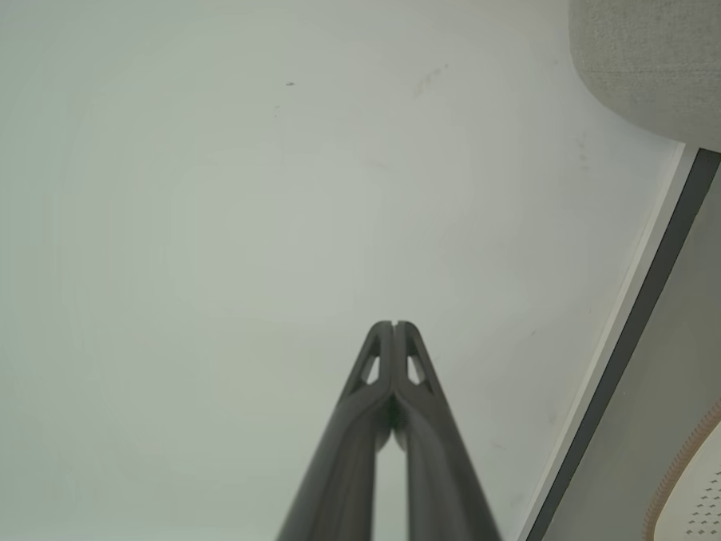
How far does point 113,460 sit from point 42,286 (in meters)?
0.382

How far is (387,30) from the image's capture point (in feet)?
1.536

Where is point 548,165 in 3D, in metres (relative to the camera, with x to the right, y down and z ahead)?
(0.256, -0.144, 0.523)

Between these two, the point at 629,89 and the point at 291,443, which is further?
the point at 291,443

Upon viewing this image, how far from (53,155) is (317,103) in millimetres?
345

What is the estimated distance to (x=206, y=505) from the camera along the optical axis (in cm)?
82.1

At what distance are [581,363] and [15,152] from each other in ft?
2.979

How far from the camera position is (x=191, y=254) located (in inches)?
23.10

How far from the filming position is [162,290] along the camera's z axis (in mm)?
611

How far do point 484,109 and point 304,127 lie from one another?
0.748ft

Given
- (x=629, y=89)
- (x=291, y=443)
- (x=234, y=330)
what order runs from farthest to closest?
(x=291, y=443), (x=234, y=330), (x=629, y=89)

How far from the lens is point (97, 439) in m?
0.739

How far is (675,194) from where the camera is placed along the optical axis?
0.522m

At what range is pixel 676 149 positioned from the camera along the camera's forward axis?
50.7cm

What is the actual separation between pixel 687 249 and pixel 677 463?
1.136 ft

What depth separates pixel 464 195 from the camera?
54.3 cm

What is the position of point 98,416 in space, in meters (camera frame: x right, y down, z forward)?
(-0.475, 0.265, 0.714)

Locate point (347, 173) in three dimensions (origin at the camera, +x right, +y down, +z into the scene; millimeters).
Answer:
(-17, -129, 535)

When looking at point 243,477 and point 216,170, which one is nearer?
point 216,170

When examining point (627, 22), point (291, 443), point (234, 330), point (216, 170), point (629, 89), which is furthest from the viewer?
point (291, 443)

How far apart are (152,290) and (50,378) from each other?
27.2 centimetres

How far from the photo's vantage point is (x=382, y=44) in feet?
1.553

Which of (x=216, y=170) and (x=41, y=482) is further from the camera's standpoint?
(x=41, y=482)
